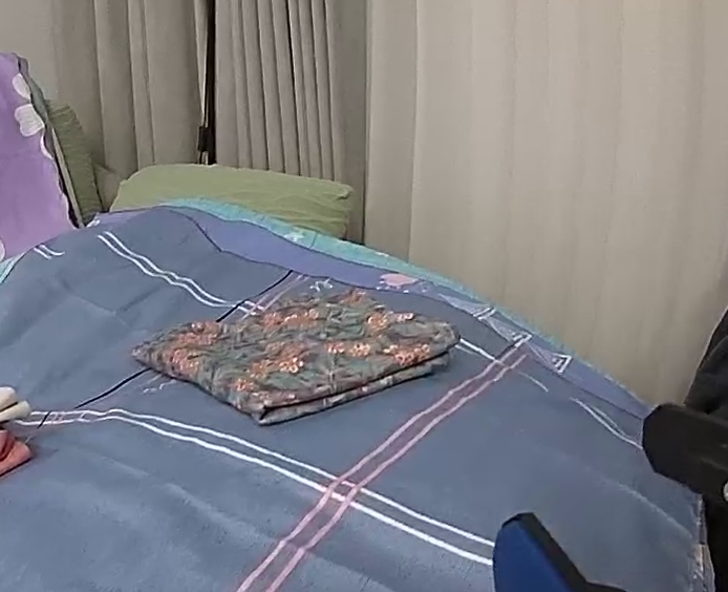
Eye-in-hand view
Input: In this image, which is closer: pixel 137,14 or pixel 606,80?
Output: Pixel 606,80
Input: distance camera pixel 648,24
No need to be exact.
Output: 941 mm
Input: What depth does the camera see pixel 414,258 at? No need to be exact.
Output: 1256 mm
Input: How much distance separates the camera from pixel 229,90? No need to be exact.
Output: 1331 mm
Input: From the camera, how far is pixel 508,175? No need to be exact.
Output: 1127 mm
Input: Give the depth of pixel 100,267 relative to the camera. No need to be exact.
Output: 857 mm
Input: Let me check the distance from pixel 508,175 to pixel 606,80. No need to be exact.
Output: 253 mm
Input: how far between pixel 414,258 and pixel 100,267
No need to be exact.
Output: 618 mm
